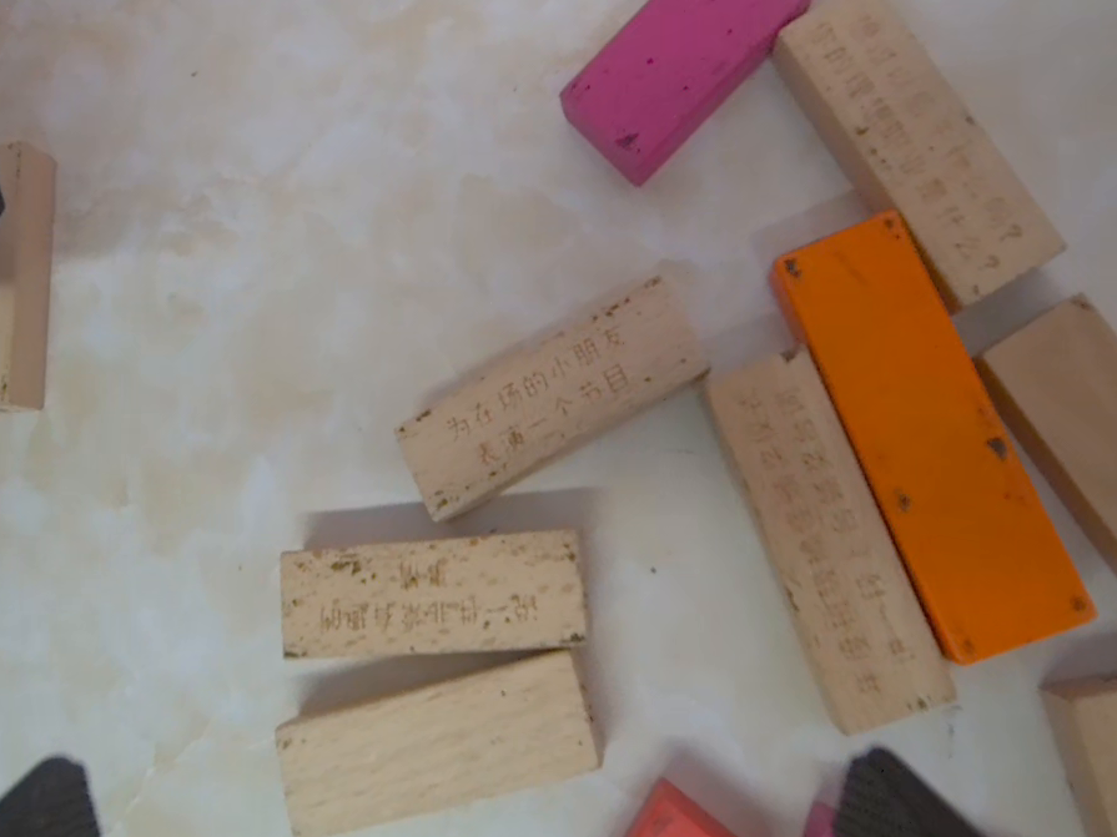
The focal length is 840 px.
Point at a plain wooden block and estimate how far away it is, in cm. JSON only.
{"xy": [573, 383], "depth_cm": 20.3}
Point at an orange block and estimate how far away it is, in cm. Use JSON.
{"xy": [997, 581], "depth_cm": 17.6}
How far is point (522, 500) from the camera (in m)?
0.215
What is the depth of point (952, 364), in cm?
18.5
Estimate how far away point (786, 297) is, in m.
0.197
